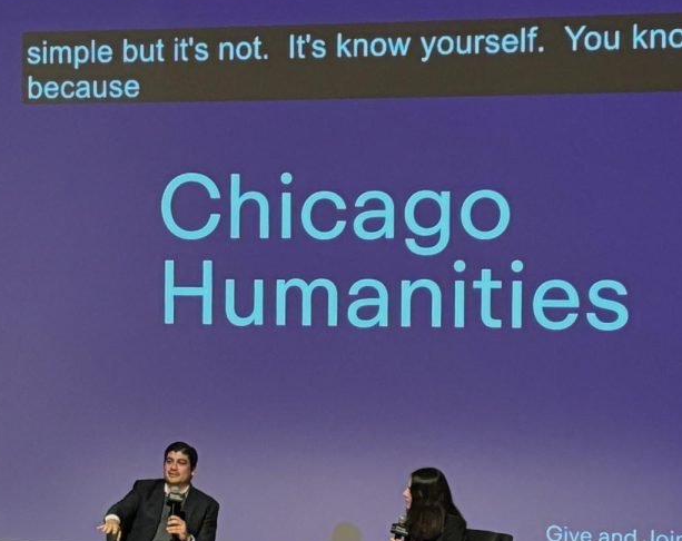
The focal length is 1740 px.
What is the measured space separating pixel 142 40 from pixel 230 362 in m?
1.91

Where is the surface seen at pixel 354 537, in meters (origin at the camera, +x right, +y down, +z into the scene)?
(0.07, 1.48, 9.64)

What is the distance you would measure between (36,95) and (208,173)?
1169 millimetres

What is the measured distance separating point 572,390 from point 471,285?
788mm

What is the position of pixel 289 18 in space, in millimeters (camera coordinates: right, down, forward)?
(-287, -1415, 9778)

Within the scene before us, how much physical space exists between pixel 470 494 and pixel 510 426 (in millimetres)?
443

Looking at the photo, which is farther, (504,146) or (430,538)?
(504,146)

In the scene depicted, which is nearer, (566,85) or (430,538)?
(430,538)

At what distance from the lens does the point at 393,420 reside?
9.60 metres

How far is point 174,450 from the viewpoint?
7686 mm

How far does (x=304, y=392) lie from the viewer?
383 inches

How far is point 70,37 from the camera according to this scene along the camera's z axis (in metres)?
10.1

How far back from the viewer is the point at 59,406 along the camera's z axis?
10.1 meters

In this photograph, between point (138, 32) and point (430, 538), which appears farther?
point (138, 32)

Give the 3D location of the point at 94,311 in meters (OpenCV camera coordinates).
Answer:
(-1.43, 0.24, 10.04)

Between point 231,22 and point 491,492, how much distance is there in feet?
9.88

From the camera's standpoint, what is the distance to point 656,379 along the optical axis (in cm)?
923

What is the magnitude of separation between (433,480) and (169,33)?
359cm

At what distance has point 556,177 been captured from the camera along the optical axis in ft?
30.7

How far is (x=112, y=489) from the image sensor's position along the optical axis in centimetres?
1000

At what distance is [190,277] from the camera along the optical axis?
9.88 meters
